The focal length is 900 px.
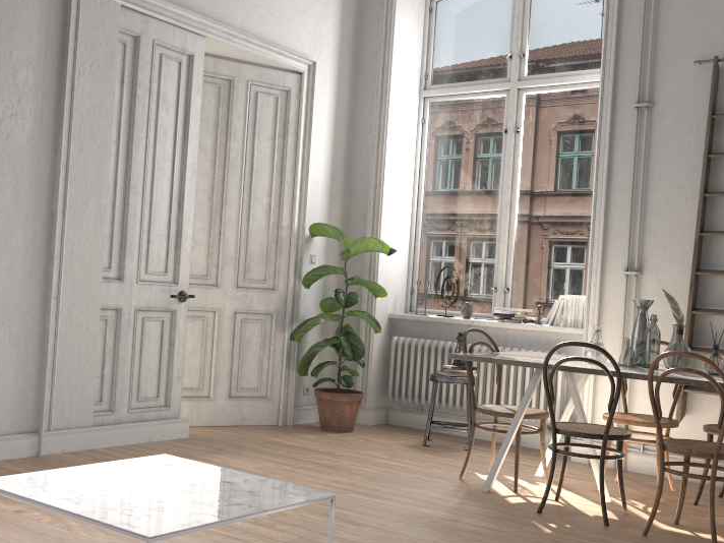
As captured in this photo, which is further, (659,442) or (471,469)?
(471,469)

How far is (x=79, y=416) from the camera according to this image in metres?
5.51

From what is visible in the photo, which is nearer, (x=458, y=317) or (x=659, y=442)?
(x=659, y=442)

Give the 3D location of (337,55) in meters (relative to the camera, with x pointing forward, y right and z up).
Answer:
(7.56, -0.21, 1.80)

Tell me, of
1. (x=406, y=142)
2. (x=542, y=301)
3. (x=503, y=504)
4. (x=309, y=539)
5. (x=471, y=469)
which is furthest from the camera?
(x=406, y=142)

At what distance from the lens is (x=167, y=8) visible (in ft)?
19.6

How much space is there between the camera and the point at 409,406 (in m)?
7.61

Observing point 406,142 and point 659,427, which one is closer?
point 659,427

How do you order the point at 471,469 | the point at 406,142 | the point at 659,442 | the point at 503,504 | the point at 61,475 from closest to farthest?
1. the point at 61,475
2. the point at 659,442
3. the point at 503,504
4. the point at 471,469
5. the point at 406,142

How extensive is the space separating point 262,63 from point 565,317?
3033mm

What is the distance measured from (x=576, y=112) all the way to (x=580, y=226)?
90 centimetres

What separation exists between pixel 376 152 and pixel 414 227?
2.53 feet

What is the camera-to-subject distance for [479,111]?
767 centimetres

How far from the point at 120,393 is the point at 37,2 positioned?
96.7 inches

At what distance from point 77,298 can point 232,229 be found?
169cm

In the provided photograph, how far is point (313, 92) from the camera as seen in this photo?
724 cm

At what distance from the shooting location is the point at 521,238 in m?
7.38

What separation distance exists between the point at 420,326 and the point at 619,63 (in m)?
2.59

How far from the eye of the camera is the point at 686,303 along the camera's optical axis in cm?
613

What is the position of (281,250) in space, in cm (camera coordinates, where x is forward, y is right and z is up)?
(711, -64, 16)

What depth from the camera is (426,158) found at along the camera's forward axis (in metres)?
7.94

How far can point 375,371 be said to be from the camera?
757cm

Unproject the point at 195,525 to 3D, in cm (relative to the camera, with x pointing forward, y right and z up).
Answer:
(254, -47, -72)
